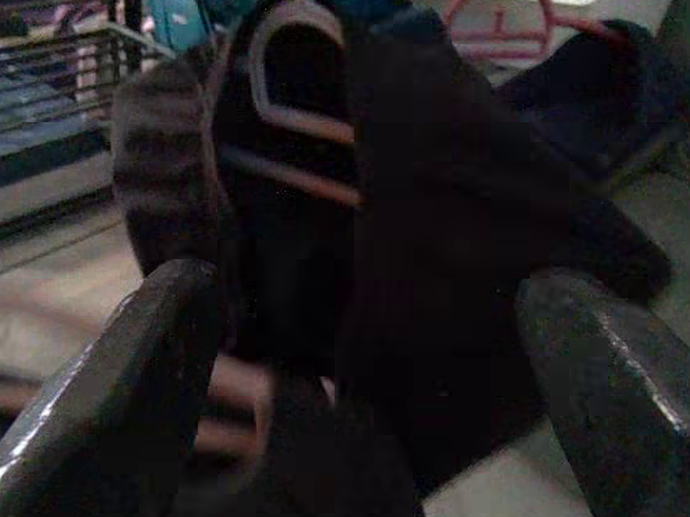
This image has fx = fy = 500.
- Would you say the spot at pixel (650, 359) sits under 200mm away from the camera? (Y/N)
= Y
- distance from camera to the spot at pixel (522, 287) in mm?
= 100
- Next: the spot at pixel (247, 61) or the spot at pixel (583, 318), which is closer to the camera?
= spot at pixel (583, 318)
